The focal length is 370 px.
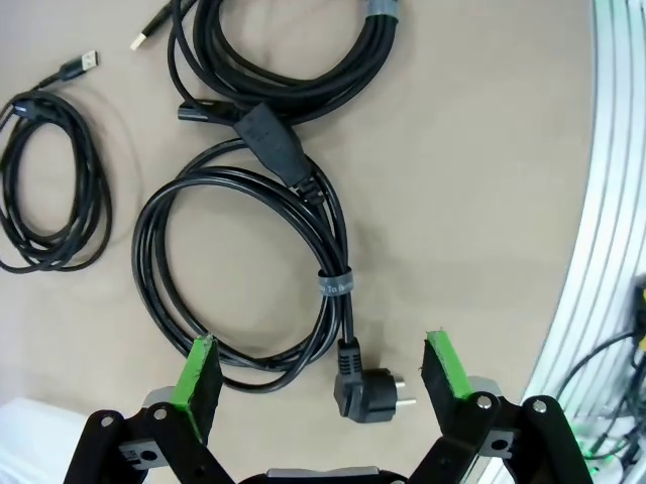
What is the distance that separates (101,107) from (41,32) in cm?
11.1

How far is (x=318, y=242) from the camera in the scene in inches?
7.42

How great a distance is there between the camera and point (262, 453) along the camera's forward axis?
27.9cm

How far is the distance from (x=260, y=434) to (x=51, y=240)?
23.5 centimetres

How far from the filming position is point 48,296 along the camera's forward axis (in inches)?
10.27

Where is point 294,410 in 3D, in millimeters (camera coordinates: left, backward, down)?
(21, -262, 124)

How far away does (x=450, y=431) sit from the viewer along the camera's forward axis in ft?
0.276

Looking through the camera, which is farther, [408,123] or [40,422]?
[40,422]

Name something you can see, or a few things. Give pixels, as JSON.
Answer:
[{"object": "plug cable", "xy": [333, 285]}]

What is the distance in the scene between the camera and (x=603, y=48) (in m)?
0.281

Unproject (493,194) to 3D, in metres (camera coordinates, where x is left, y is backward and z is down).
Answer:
(-0.105, -0.206, -0.034)

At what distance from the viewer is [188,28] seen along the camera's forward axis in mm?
194

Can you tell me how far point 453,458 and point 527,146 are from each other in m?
0.191

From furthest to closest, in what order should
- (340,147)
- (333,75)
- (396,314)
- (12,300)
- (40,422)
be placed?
(40,422), (12,300), (396,314), (340,147), (333,75)

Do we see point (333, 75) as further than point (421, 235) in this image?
No

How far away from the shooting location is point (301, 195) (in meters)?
0.192

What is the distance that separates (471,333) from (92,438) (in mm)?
226

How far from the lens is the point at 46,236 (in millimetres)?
245
